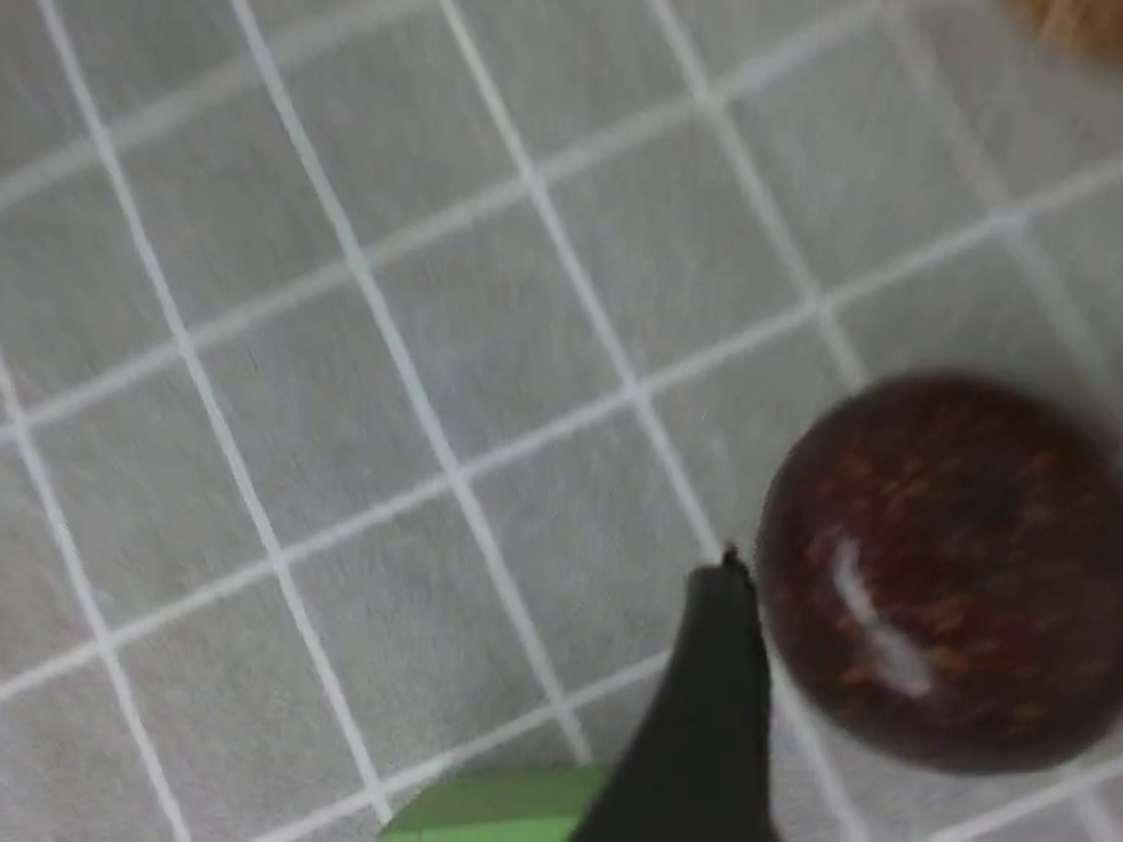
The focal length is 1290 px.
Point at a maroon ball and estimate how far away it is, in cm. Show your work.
Position in the image: (961, 568)
Edges: (889, 751), (1030, 398)
Apparent size = √((1030 − 889)² + (751 − 398)²) = 380 px
True size ≈ 6.0 cm
Distance = focal length × true size / apparent size = 1290 × 6.0 / 380 = 20.4 cm
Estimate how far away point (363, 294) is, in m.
0.271
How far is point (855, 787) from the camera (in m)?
0.239
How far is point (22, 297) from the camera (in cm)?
28.6
